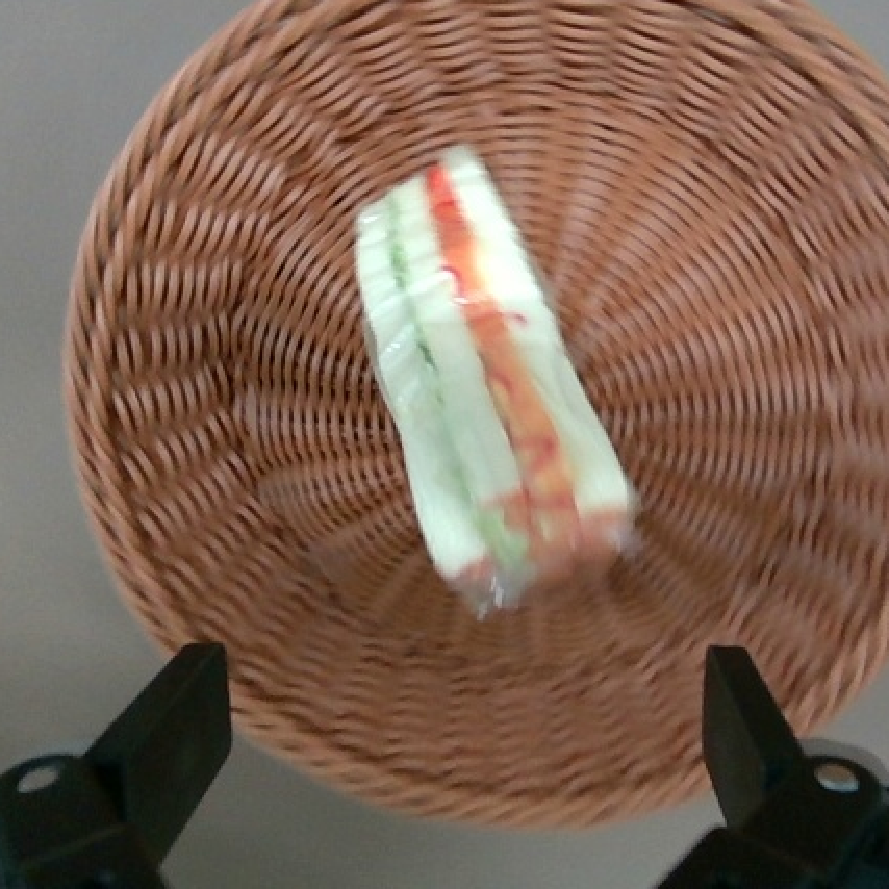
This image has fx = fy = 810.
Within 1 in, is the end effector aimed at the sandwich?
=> no
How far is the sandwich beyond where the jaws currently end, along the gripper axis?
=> around 1.7 in
